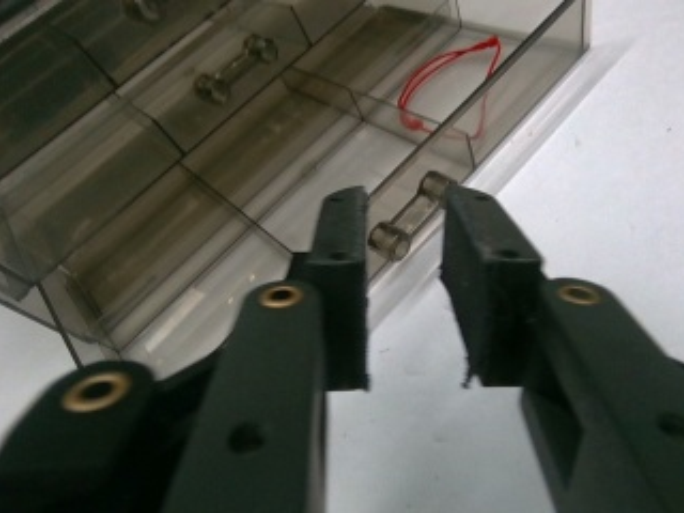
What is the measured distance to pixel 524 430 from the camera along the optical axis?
0.12 meters

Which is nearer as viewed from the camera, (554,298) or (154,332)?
(554,298)

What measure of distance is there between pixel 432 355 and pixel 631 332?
79mm

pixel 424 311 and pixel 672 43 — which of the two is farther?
pixel 672 43

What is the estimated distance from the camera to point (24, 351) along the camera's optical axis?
218mm

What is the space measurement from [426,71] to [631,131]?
0.10m

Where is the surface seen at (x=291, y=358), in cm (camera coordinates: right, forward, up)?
(-0.7, 6.4, -1.4)

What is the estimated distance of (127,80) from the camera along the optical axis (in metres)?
0.17

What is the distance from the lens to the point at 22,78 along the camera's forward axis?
0.15 m

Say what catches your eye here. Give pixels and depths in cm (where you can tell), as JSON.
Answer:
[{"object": "red band", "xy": [447, 95]}, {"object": "pulled-out bottom drawer", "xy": [246, 201], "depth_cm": 21.6}]

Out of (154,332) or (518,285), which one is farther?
(154,332)

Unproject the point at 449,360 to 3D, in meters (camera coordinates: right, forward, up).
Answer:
(0.032, 0.136, -0.031)

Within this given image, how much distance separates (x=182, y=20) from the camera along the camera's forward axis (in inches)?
6.53

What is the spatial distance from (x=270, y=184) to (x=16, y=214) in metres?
0.10

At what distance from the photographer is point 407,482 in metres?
0.12

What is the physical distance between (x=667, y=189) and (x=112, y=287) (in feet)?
0.73

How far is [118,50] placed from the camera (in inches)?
6.32

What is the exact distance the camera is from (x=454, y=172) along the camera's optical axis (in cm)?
16.7
